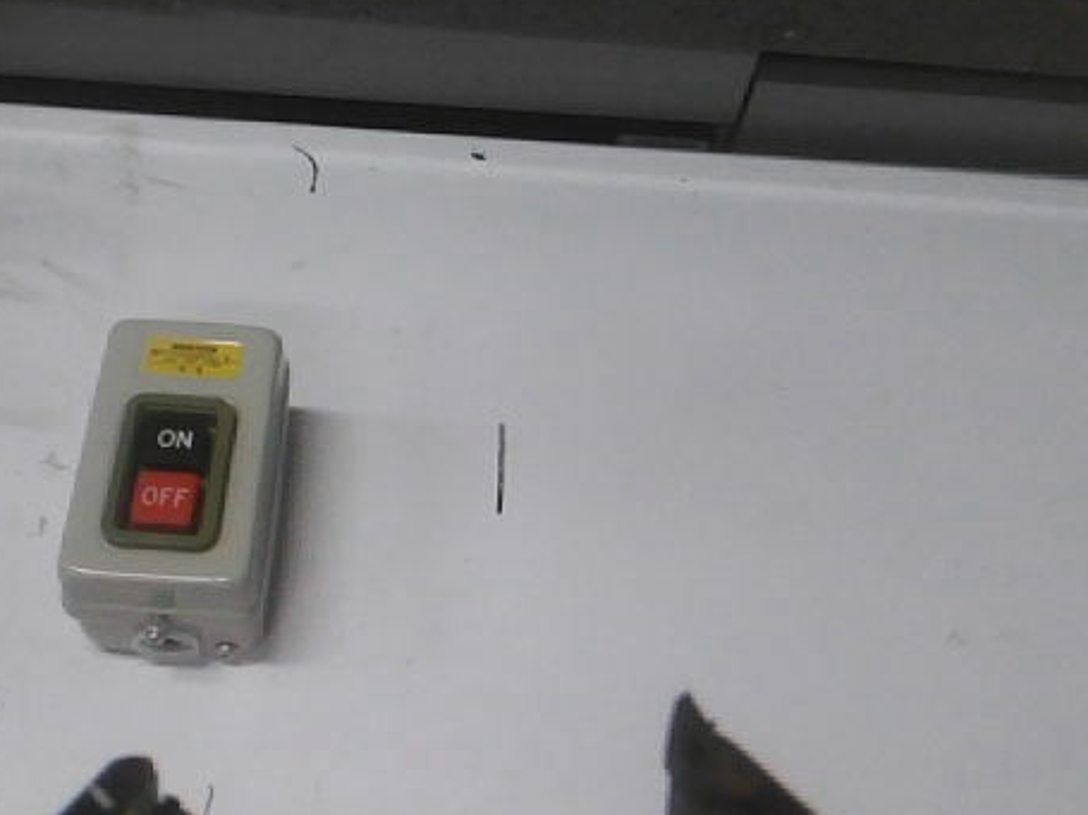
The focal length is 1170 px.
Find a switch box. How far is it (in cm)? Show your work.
Pixel: (170, 534)
Edges: (153, 657), (198, 323)
Size in the image = √((198 - 153)² + (657 - 323)²) = 337 px
Real size ≈ 10.5 cm
Distance = focal length × real size / size in the image = 1170 × 10.5 / 337 = 36.5 cm
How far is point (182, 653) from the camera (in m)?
0.359
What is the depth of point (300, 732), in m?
0.358
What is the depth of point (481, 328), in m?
0.443
